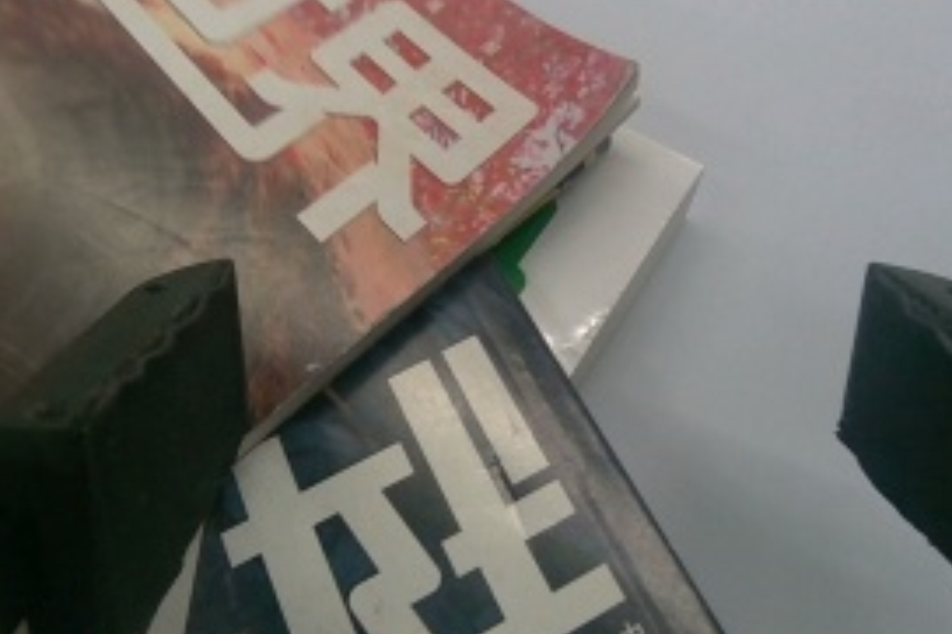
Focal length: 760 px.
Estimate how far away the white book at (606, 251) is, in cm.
12.9
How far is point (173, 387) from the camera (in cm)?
7.0
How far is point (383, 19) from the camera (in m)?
0.13
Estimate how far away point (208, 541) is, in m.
0.10
